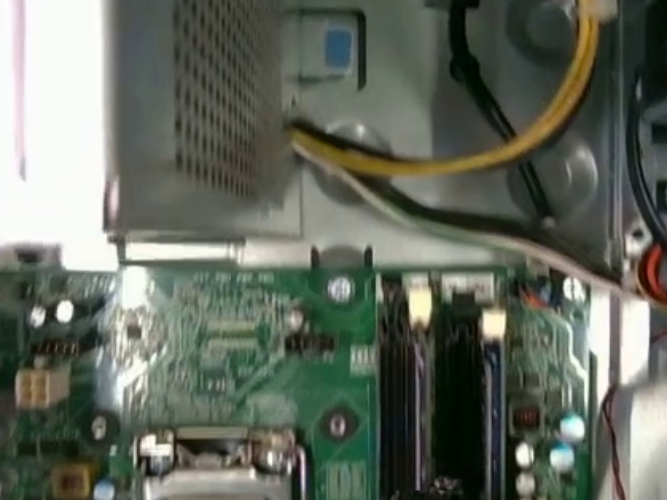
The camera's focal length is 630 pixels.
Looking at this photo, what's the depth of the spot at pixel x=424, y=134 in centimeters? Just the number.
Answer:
20.7
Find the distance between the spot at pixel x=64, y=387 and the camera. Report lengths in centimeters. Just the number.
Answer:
20.0
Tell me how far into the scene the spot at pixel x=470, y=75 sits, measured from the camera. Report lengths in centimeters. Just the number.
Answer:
20.4
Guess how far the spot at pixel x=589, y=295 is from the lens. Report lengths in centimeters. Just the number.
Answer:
19.8
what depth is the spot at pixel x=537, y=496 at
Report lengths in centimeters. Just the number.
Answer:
18.7
